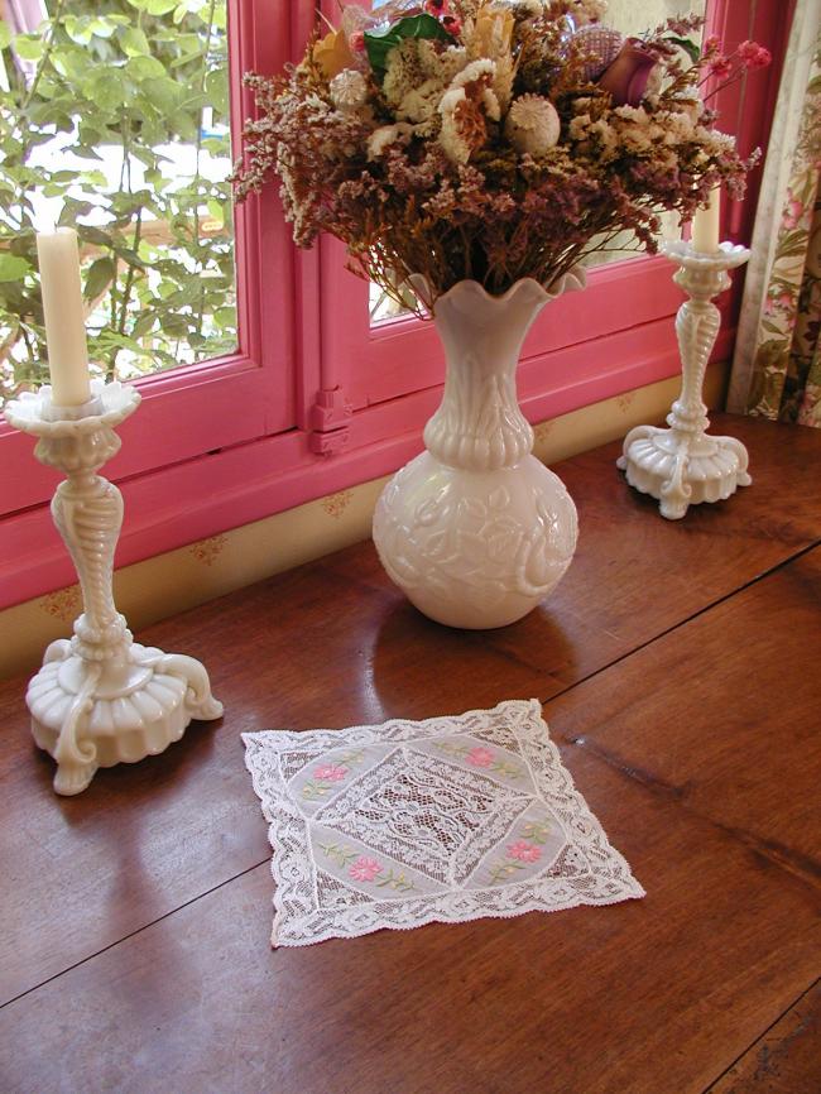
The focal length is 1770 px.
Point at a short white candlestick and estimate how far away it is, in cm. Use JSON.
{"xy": [687, 438], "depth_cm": 149.3}
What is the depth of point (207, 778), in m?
1.106
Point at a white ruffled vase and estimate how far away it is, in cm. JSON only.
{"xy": [478, 475], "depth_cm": 121.9}
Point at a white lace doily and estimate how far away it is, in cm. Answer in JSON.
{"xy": [428, 824], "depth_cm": 107.0}
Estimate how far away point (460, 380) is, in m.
1.208
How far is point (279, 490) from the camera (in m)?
1.343
